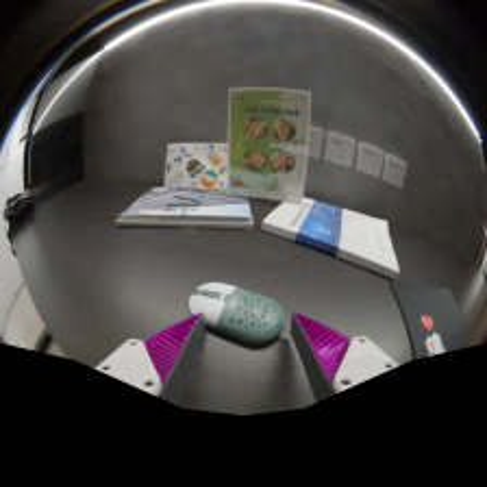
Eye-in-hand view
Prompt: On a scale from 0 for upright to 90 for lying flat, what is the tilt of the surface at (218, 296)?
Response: 75 degrees

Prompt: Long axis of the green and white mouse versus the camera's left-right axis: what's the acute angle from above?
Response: 19 degrees

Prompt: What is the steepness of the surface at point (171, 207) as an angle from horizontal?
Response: 1 degree

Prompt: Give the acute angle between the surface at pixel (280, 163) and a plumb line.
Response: 1 degree

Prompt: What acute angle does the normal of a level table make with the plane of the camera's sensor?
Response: 32 degrees

